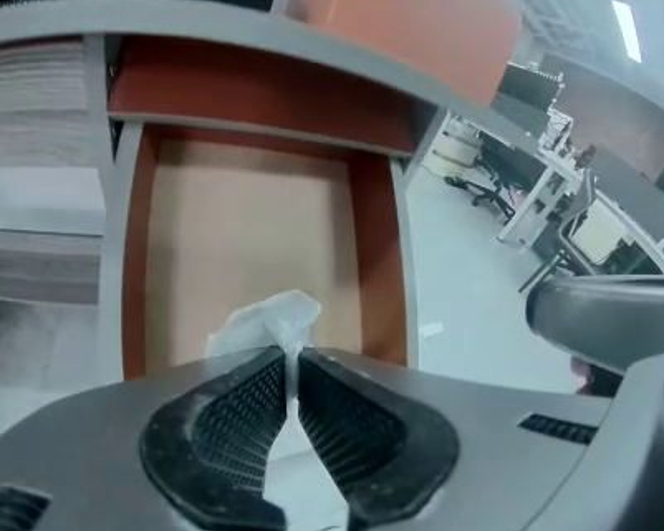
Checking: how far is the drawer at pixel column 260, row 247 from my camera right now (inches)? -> about 7.2 in
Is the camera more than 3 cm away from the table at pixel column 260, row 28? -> yes
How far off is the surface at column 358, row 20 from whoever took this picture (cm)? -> about 9.2 cm
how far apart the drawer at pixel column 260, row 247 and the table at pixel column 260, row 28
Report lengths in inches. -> about 5.7 in
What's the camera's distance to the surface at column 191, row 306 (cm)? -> about 15.6 cm
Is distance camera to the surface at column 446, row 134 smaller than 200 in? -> yes
